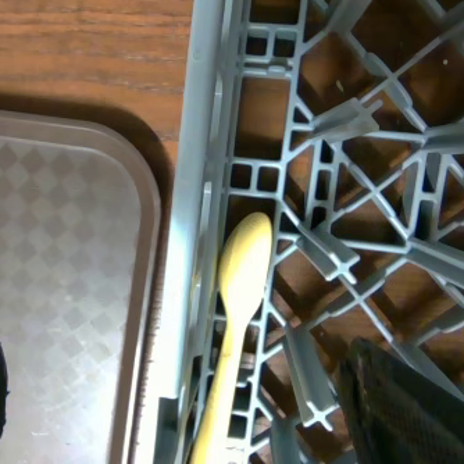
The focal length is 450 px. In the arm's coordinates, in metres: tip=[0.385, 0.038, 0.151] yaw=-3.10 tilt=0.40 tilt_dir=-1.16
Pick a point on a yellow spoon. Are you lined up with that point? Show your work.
Yellow spoon: at (245, 261)
Where the gripper would land: (195, 301)
Offset right in the picture ~ 0.018 m
Offset up in the picture ~ 0.004 m
Picture right, in the arm's axes = (cos(yaw), sin(yaw)) = (cos(-3.10), sin(-3.10)) = (-0.999, -0.042)
Picture up, in the arm's axes = (-sin(yaw), cos(yaw)) = (0.042, -0.999)
Move = offset right * picture right + offset up * picture up = 0.018 * (-0.999, -0.042) + 0.004 * (0.042, -0.999) = (-0.018, -0.005) m
New position = tip + move = (0.385, 0.038) + (-0.018, -0.005) = (0.367, 0.033) m
Length of the move = sqrt((-0.018)**2 + (-0.005)**2) = 0.019 m
Lined up (within 0.02 m)? 0.019 < 0.02, so yes
